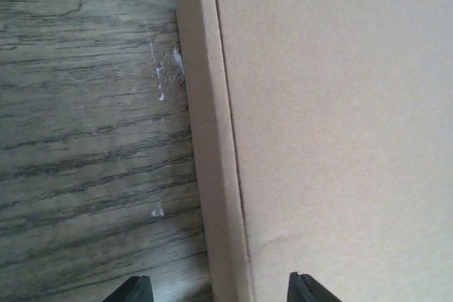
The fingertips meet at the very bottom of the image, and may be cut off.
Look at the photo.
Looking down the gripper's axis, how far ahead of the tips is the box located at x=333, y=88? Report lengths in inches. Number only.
2.4
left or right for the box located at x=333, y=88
right
